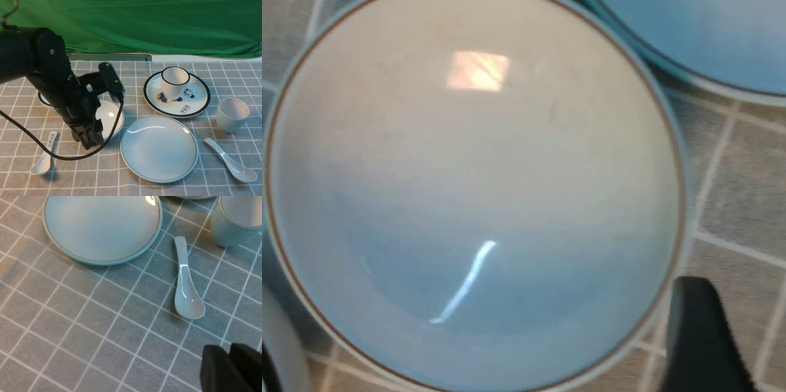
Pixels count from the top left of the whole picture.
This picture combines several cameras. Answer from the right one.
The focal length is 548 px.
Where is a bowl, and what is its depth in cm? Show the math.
Position in the image: (474, 179)
Opposite edges: (264, 183), (686, 183)
Apparent size = 686 - 264 = 422 px
True size ≈ 14.3 cm
Distance from the camera = focal length · true size / apparent size = 548 · 14.3 / 422 = 18.6 cm
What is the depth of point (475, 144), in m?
0.200
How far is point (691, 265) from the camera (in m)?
0.203
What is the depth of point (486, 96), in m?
0.197
